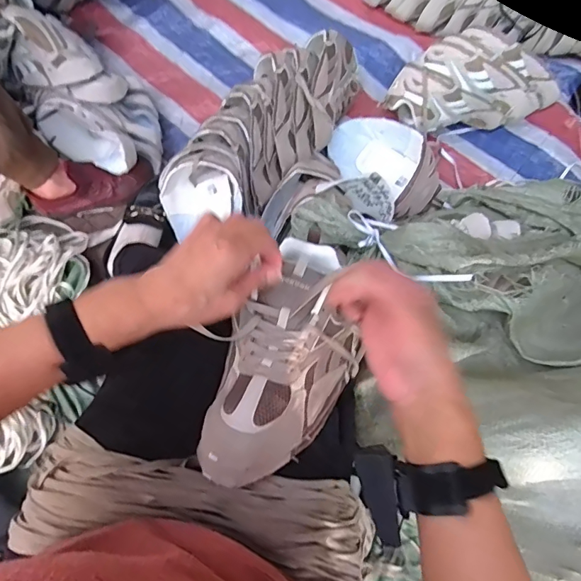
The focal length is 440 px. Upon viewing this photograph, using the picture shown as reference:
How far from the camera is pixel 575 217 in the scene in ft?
2.652

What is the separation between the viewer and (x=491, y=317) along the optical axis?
667 millimetres

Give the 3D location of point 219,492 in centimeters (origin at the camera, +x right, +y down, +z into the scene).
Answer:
(-6.7, 19.1, 41.6)

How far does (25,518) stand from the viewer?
0.417 m

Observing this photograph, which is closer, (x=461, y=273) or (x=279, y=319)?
(x=279, y=319)

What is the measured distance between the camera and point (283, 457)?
0.422 meters

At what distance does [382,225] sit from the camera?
705mm

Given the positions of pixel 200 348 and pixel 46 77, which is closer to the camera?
pixel 200 348

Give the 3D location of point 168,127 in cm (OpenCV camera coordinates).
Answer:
(-27.4, -36.6, 99.1)

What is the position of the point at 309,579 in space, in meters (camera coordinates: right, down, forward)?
(0.018, 0.263, 0.403)

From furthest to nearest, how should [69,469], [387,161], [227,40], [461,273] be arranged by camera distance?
[227,40] → [387,161] → [461,273] → [69,469]

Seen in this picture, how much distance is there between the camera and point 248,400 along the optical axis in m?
0.417

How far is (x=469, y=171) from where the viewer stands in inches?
36.32

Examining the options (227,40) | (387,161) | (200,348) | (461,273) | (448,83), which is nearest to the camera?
(200,348)

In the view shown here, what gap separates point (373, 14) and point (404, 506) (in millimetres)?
1043

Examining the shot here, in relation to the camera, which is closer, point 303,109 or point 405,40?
point 303,109

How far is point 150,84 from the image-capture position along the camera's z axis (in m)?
0.950

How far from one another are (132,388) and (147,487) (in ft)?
0.362

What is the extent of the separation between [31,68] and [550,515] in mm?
1071

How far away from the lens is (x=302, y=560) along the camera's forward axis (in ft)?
1.316

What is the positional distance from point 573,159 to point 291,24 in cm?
69.2

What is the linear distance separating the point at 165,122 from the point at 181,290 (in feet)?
2.505

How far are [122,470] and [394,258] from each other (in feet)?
1.521
